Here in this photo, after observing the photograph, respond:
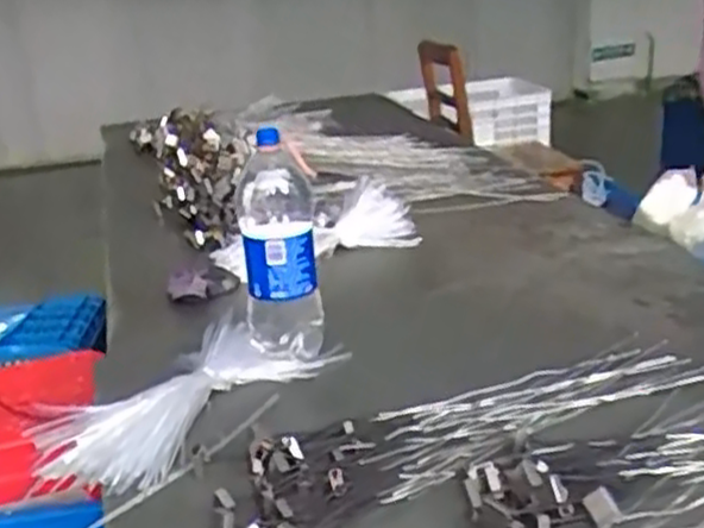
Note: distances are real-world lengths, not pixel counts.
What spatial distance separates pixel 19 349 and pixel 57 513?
1.771ft

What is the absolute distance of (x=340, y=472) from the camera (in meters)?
0.920

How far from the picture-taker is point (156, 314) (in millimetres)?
1475

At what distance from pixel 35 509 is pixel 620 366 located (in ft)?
2.799

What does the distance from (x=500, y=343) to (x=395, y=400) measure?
436 mm

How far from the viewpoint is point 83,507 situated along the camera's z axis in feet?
4.157

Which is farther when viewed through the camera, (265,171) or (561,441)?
(265,171)

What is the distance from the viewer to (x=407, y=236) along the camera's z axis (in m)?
1.692

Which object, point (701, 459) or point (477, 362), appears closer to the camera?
point (701, 459)

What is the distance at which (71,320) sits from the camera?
188.6 cm

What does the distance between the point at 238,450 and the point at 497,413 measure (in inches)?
12.29

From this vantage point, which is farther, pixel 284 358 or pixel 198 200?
pixel 198 200

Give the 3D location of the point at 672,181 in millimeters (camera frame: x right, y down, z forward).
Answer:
(601, -155, 1618)

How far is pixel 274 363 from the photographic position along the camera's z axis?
4.007 ft

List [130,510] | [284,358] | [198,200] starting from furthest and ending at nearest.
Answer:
[198,200] → [284,358] → [130,510]

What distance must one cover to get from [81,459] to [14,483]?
409mm

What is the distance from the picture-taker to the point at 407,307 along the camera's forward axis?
161.4 centimetres

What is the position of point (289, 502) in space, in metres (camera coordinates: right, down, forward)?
(-0.066, 0.253, 0.925)

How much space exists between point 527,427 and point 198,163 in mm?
1068

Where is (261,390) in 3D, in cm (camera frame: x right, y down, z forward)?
(-12.2, 16.9, 116.8)

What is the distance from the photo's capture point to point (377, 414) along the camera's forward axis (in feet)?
3.538

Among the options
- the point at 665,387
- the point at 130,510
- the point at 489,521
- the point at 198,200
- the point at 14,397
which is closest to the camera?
the point at 489,521

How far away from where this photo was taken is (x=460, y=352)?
5.067 ft
